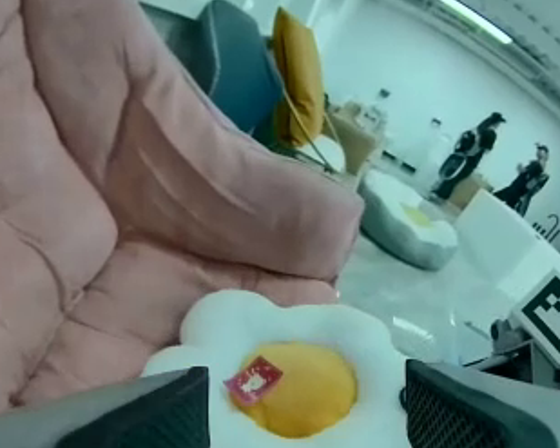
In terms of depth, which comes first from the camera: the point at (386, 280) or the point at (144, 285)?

point at (144, 285)

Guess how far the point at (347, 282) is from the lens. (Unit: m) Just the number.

1.27

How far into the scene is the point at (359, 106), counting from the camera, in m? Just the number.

3.01

